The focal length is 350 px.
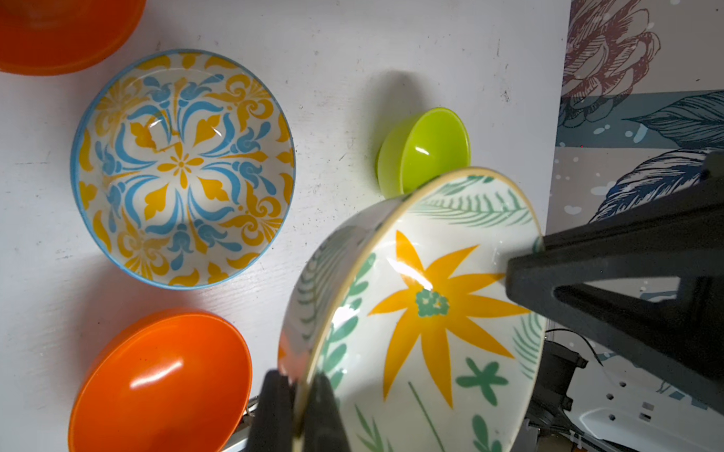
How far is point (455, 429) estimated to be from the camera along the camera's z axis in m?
0.161

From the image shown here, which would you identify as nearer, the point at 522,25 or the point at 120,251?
the point at 120,251

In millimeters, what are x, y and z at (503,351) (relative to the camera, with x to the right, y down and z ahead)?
(56, 47, 164)

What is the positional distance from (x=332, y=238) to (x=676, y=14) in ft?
2.484

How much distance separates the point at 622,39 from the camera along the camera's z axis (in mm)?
653

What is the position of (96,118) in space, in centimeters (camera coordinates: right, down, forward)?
(-12.3, -4.6, 14.2)

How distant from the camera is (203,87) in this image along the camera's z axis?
0.610 ft

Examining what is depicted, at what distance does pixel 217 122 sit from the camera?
0.212 meters

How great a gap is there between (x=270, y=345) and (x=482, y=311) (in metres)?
0.226

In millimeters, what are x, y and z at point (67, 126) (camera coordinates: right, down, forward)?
(-181, -57, 186)

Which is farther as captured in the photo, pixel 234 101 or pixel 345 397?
pixel 234 101

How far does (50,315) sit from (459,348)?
0.242 meters

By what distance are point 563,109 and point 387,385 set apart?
2.400 feet

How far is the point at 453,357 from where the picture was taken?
0.168 m

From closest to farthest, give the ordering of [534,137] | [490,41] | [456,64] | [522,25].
[456,64] → [490,41] → [522,25] → [534,137]

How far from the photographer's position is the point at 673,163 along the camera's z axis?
652 mm

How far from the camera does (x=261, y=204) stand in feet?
0.727

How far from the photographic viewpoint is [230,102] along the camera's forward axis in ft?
0.652

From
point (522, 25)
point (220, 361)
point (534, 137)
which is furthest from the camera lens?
point (534, 137)

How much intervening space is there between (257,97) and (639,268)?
18.0 centimetres

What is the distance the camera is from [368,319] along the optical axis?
15.8cm

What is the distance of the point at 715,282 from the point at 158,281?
0.215 meters
